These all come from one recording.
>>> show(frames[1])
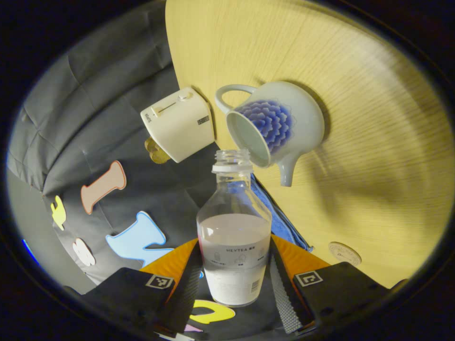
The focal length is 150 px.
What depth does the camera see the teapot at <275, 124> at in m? 0.104
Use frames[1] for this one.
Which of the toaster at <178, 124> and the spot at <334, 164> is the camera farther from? toaster at <178, 124>
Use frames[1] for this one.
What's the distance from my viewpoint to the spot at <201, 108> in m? 0.328
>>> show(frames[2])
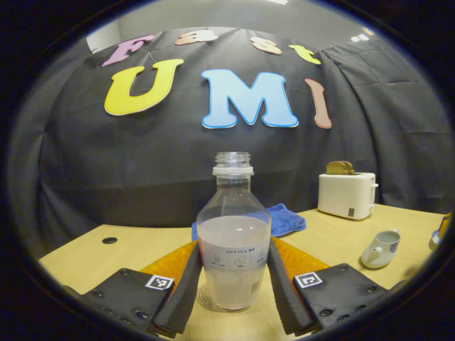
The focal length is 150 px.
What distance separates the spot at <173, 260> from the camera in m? 0.092
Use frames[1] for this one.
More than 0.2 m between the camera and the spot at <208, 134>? Yes
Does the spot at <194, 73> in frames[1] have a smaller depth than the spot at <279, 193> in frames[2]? Yes
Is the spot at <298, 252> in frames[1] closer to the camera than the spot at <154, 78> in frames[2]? Yes
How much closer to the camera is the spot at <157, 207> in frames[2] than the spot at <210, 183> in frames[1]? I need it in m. 0.072
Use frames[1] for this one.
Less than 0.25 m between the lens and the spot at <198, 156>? No
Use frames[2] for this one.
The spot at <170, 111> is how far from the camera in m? 0.450
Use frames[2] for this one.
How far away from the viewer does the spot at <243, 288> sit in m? 0.096
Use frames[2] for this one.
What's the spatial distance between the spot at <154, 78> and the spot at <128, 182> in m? 0.458
